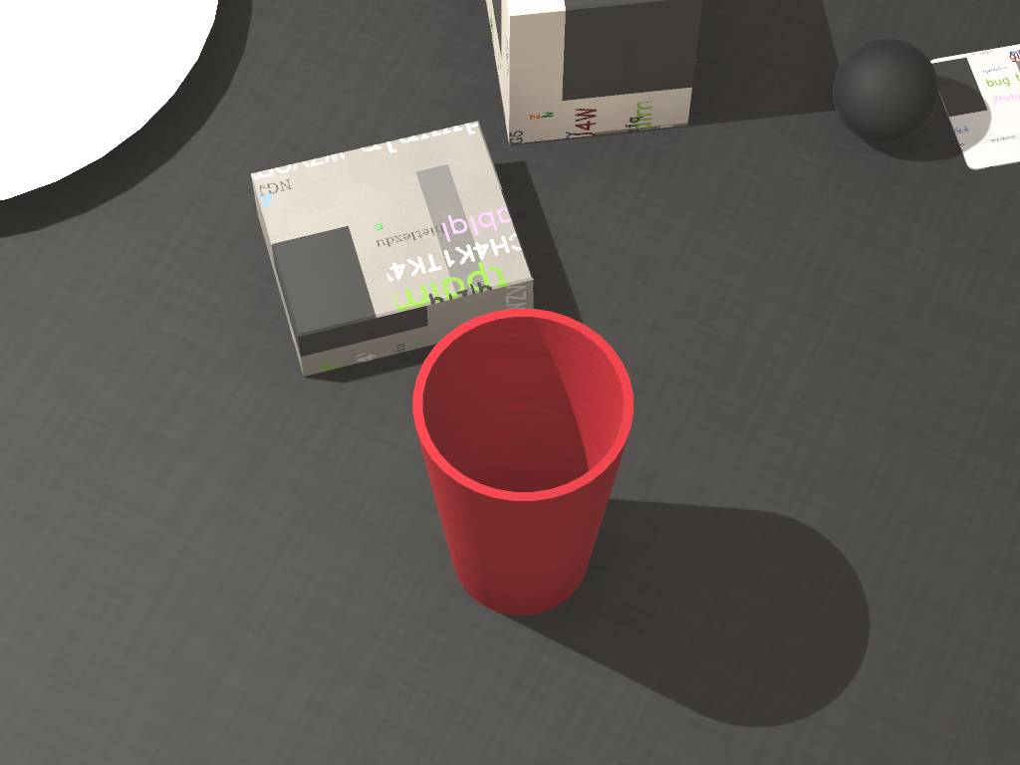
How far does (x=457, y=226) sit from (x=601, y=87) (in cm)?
8.1

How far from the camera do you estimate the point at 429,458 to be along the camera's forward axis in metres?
0.68

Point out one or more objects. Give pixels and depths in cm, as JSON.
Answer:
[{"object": "cup", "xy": [522, 436], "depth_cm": 75.5}]

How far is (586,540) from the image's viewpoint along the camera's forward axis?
724 mm

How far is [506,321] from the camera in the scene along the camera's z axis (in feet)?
2.30

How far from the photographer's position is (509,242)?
806 mm

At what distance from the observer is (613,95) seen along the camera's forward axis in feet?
2.77

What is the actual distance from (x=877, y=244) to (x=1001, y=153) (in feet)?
0.21

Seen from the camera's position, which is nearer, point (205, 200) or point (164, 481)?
point (164, 481)

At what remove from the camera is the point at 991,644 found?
29.94 inches

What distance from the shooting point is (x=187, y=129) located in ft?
2.84

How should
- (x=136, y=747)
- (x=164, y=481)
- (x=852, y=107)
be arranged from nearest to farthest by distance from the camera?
(x=136, y=747) → (x=164, y=481) → (x=852, y=107)

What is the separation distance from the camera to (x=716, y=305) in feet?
2.72

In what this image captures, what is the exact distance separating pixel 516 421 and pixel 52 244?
0.21 metres

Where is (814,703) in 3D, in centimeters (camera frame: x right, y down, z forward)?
(10.2, 10.7, 75.0)

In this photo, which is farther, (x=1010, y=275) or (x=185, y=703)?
(x=1010, y=275)

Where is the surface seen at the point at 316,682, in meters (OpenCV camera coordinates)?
(-0.065, 0.101, 0.753)

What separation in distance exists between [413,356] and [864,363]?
16.4 centimetres
